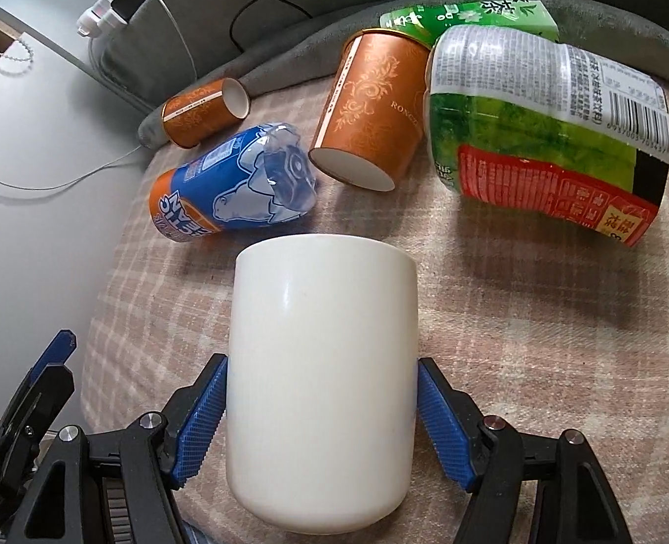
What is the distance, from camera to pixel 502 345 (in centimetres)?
11.7

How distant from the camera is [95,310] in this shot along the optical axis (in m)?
0.339

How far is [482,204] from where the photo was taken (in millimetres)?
145

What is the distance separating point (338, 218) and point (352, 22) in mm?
184

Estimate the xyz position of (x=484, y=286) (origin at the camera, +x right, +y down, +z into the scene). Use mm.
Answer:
(70, 6, 131)

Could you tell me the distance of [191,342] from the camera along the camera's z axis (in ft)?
0.683

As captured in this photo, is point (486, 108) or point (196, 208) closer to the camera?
point (486, 108)

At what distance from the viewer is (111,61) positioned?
28.4 cm

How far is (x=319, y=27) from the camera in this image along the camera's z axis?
0.221 metres

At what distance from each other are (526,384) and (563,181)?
0.082 metres

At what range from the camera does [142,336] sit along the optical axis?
246 mm

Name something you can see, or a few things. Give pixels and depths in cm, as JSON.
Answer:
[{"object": "plain white cup", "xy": [322, 380], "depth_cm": 7.8}]

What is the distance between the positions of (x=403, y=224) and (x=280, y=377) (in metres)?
0.113

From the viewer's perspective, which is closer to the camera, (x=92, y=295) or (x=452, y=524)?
(x=452, y=524)

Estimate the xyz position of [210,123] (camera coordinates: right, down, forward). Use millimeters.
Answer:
(-128, -159, 275)

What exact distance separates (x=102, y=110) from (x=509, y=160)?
0.589m

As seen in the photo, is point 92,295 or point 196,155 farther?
point 92,295

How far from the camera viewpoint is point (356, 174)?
16.2 cm
